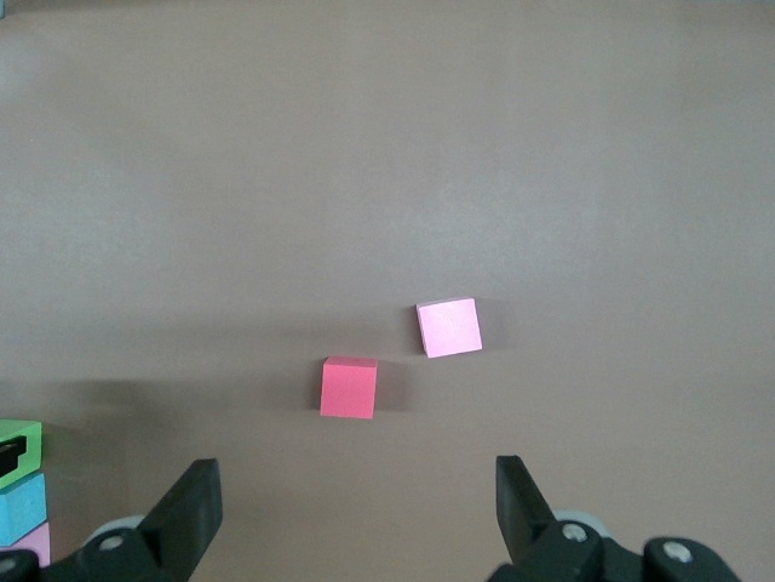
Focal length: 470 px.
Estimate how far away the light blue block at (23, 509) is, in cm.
56.9
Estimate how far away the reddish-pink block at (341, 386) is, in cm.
53.3
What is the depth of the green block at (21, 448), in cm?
56.1
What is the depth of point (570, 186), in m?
0.577
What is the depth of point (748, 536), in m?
0.589
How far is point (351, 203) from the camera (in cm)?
58.2
